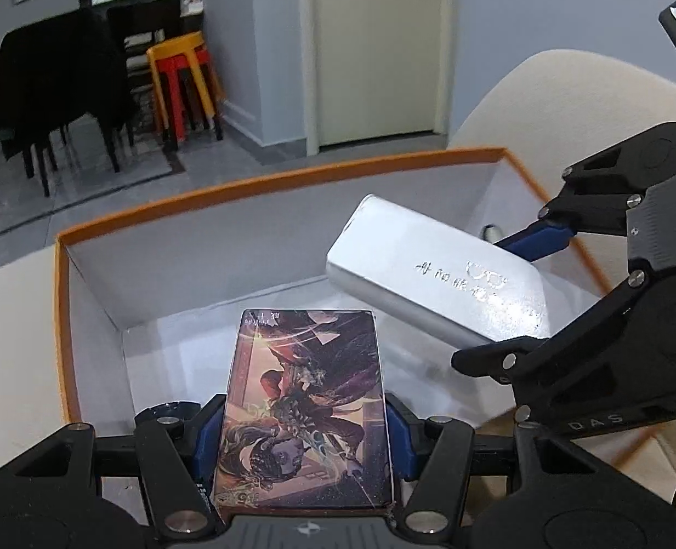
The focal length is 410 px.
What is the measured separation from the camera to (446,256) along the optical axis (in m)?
0.20

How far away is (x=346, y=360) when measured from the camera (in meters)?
0.15

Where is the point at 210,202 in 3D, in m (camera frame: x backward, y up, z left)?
(-0.223, 0.041, 0.071)

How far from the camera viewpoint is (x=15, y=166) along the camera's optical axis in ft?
6.77

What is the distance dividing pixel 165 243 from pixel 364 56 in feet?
5.77

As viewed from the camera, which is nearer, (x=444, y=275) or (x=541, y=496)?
(x=541, y=496)

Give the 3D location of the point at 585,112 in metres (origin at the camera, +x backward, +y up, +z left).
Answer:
(-0.360, 0.176, -0.266)

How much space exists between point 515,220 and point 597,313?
171 millimetres

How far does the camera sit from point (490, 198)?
302 millimetres

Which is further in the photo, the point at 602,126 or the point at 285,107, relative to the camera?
the point at 285,107

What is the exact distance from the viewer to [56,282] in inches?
6.75

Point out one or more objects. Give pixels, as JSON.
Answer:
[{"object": "glasses case", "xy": [437, 284]}, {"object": "dark cylinder", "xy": [172, 410]}]

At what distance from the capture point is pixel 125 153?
195.7 cm

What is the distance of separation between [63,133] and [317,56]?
192.1 cm

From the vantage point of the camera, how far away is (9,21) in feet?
7.93

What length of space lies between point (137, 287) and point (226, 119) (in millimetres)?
2041

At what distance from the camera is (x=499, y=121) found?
45.2 cm

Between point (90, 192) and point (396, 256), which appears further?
point (90, 192)
